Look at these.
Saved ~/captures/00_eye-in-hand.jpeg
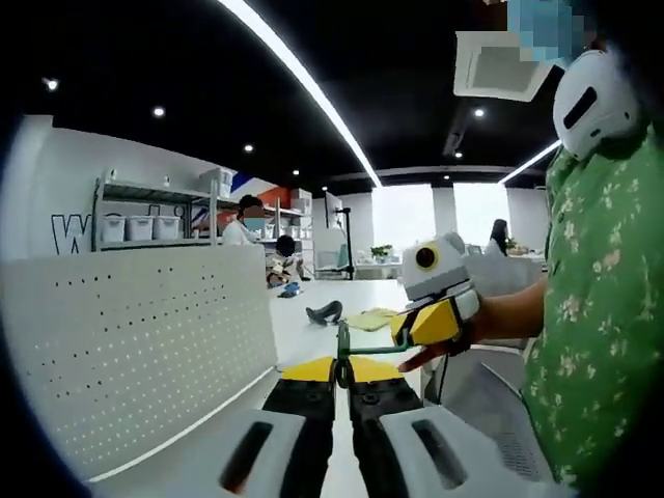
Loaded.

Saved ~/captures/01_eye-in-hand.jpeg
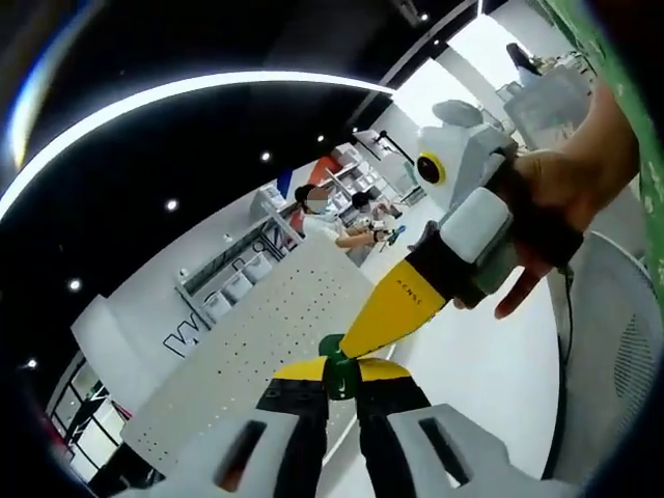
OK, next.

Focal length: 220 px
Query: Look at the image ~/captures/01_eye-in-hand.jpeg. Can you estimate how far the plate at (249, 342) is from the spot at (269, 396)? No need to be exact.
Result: 0.4 m
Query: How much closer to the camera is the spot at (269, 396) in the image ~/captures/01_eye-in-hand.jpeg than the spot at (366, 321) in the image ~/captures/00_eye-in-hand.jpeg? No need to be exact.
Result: 0.9 m
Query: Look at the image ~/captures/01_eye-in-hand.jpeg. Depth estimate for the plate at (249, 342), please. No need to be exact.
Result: 0.4 m
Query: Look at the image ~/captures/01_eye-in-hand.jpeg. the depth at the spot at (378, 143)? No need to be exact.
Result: 2.0 m
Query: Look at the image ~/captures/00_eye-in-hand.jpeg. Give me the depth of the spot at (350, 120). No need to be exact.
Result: 3.0 m
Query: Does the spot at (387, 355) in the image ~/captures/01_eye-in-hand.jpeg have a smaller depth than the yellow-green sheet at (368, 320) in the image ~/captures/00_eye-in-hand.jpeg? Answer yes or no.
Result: yes
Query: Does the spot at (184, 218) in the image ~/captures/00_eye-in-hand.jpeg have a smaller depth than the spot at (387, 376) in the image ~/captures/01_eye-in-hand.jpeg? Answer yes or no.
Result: no
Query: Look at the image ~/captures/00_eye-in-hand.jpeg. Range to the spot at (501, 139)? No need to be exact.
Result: 3.1 m
